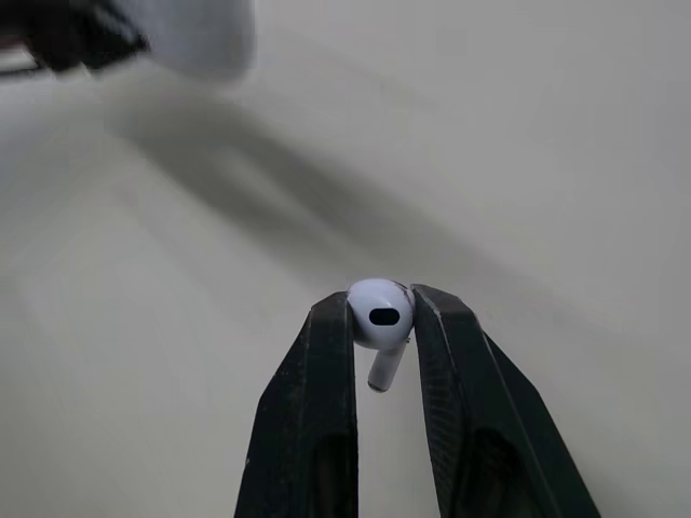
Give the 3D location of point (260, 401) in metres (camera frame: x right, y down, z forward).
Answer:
(-0.014, 0.022, 0.066)

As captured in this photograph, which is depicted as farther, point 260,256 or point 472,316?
point 260,256

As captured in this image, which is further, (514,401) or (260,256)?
(260,256)

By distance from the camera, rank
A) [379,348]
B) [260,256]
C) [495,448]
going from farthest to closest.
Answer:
[260,256], [379,348], [495,448]

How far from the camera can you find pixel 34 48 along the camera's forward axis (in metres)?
0.15

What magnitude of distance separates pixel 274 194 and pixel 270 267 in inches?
1.73

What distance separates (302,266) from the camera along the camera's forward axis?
0.20 meters

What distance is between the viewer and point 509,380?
66mm

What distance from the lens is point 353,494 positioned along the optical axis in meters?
0.06

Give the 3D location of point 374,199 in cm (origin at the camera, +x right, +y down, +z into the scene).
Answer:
(1.4, -3.3, 22.0)

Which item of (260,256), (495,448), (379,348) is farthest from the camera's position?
(260,256)

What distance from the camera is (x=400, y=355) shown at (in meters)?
0.11

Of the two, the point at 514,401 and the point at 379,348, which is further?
the point at 379,348

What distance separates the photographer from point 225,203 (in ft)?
0.73

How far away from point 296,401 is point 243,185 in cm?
18.3

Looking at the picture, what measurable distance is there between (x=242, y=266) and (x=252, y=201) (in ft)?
0.13

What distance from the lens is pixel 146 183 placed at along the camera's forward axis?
0.765 ft

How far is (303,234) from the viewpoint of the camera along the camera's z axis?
21.2 centimetres

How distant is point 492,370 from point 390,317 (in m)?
0.03

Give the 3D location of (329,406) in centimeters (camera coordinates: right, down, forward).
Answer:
(-0.3, 2.2, 6.3)

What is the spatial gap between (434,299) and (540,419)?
0.104 feet

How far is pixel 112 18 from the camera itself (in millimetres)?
144

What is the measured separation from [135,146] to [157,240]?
0.233 feet
